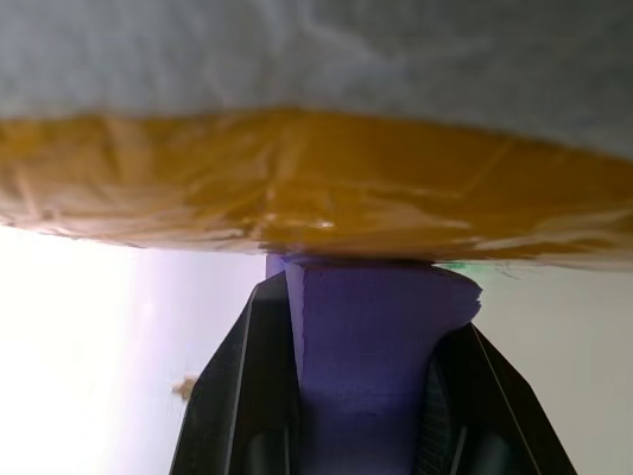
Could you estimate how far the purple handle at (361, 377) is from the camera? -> It's 0.068 m away.
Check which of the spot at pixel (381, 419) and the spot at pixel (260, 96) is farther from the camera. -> The spot at pixel (381, 419) is more distant.
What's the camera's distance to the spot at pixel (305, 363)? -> 0.066 m or so.
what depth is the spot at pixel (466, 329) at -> 0.074 m, roughly.
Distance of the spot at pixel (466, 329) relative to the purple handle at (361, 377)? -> It comes to 0.019 m.
